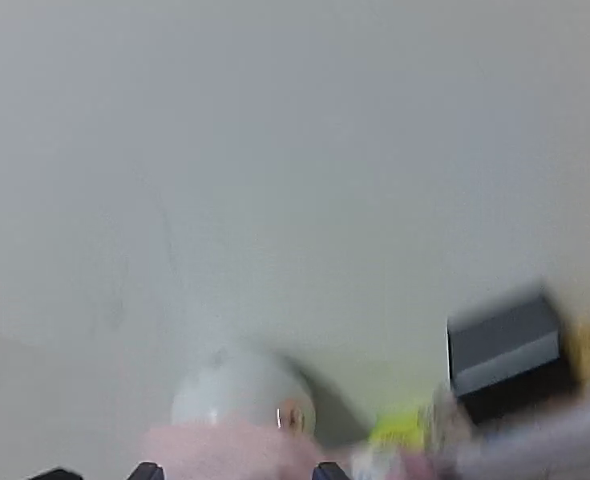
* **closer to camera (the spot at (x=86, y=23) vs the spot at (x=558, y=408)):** The spot at (x=558, y=408)
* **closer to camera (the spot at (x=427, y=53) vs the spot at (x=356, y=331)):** The spot at (x=427, y=53)
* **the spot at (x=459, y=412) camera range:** 26.2 cm
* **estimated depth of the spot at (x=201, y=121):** 29.9 cm
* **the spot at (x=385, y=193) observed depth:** 27.9 cm
